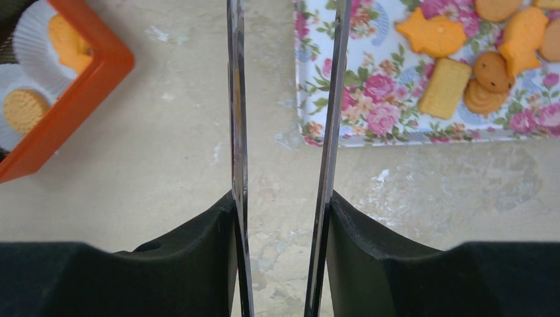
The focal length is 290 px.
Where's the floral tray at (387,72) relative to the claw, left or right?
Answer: right
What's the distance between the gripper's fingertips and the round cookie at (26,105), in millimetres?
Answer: 317 mm
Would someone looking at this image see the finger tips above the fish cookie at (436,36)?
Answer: no
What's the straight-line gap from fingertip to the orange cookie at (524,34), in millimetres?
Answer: 279 mm
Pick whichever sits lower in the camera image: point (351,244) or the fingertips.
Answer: point (351,244)
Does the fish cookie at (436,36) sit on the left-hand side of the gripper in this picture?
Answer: no
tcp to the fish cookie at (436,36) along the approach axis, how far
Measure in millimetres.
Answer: 175 mm
